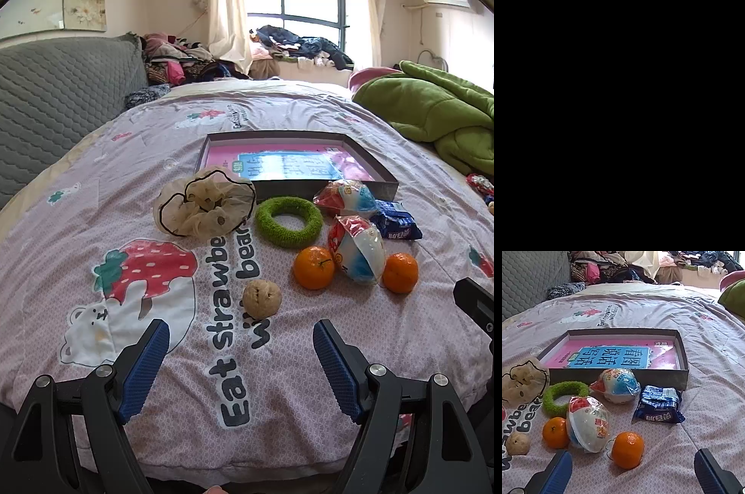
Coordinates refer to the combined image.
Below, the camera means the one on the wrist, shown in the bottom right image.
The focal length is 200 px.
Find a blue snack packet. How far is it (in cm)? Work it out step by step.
Position in the image: (658, 407)
Edges: (638, 402), (679, 407)
Size in the image = √((679 − 638)² + (407 − 402)²) = 41 px
Real size ≈ 5.4 cm
Distance = focal length × real size ÷ size in the image = 200 × 5.4 ÷ 41 = 26.3 cm
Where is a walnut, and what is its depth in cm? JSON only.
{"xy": [518, 443], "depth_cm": 21.4}
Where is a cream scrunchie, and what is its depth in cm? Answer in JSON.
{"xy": [520, 381], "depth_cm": 30.8}
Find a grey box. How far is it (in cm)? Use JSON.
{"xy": [684, 354], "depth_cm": 37.7}
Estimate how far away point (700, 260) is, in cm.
229.5
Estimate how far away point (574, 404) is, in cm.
22.1
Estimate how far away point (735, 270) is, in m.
2.196
